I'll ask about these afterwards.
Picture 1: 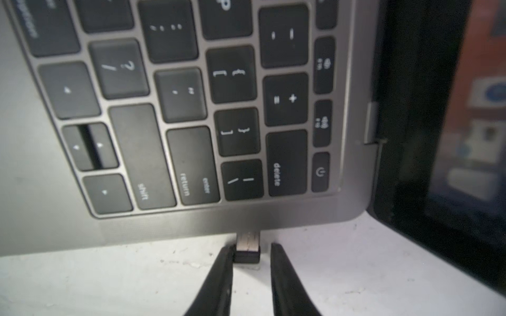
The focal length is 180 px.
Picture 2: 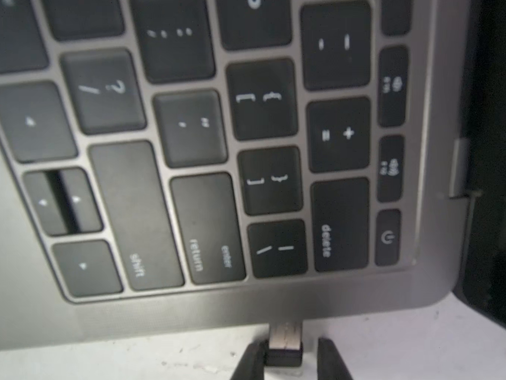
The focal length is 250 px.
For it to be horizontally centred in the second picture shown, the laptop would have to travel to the right.
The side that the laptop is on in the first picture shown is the left.
